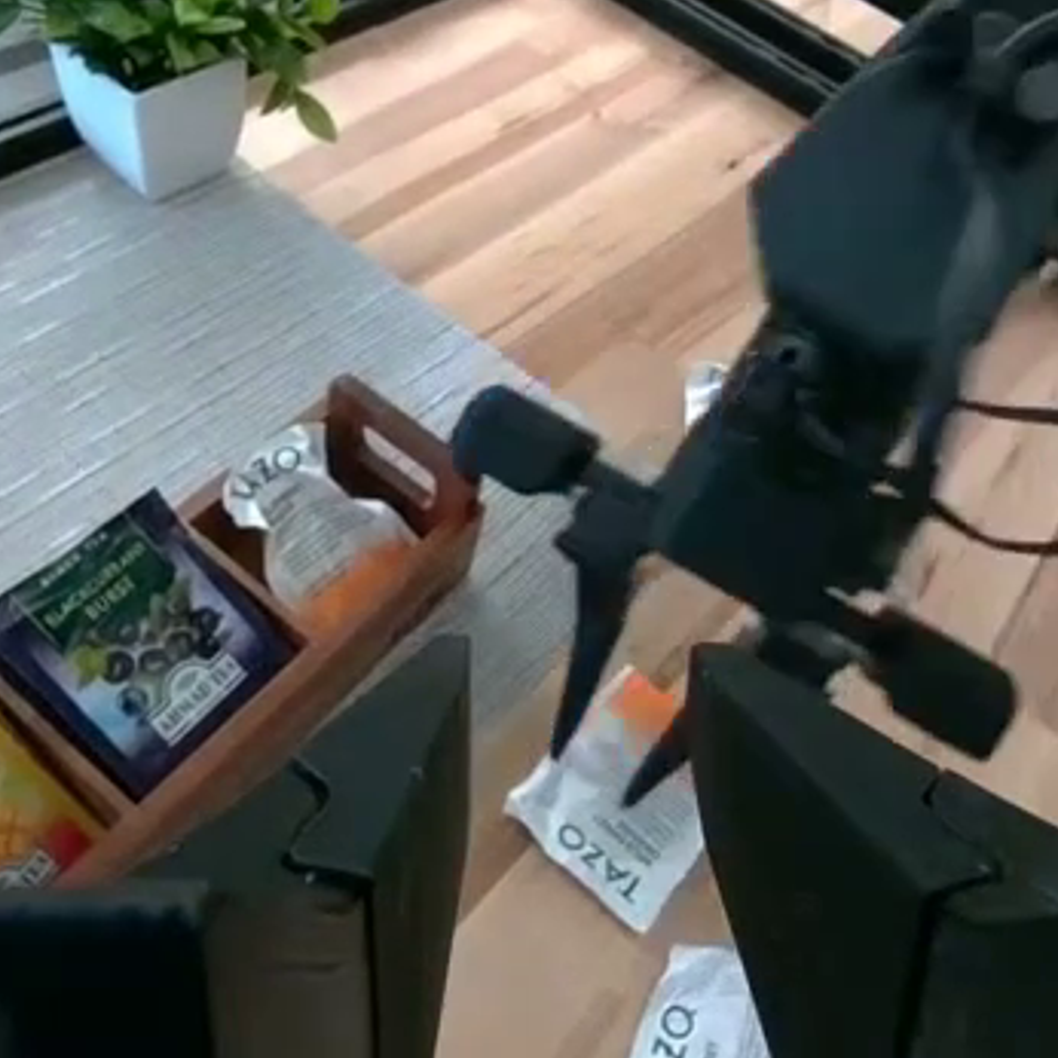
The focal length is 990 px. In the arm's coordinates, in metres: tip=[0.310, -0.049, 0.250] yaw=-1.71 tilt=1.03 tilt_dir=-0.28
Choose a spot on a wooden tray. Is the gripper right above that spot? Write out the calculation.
Wooden tray: pixel (389, 460)
Where the gripper would land: below the image
Error right in the image ≈ -0.012 m
Error up in the image ≈ 0.190 m
Image right, in the arm's axes = (cos(yaw), sin(yaw)) = (cos(-1.71), sin(-1.71)) = (-0.139, -0.990)
Image up, in the arm's axes = (-sin(yaw), cos(yaw)) = (0.990, -0.139)
Move = error right × image right + error up × image up = -0.012 × (-0.139, -0.990) + 0.190 × (0.990, -0.139) = (0.190, -0.015) m
New position = tip + move = (0.310, -0.049) + (0.190, -0.015) = (0.500, -0.064) m
Distance to move = √(0.190² + (-0.015)²) = 0.191 m
Lined up (within 0.02 m)? 0.191 ≥ 0.02, so no
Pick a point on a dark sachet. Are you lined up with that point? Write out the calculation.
Dark sachet: pixel (129, 637)
Where the gripper would land: below the image
Error right in the image ≈ -0.086 m
Error up in the image ≈ 0.107 m
Image right, in the arm's axes = (cos(yaw), sin(yaw)) = (cos(-1.71), sin(-1.71)) = (-0.139, -0.990)
Image up, in the arm's axes = (-sin(yaw), cos(yaw)) = (0.990, -0.139)
Move = error right × image right + error up × image up = -0.086 × (-0.139, -0.990) + 0.107 × (0.990, -0.139) = (0.118, 0.070) m
New position = tip + move = (0.310, -0.049) + (0.118, 0.070) = (0.428, 0.021) m
Distance to move = √(0.118² + 0.070²) = 0.137 m
Lined up (within 0.02 m)? 0.137 ≥ 0.02, so no
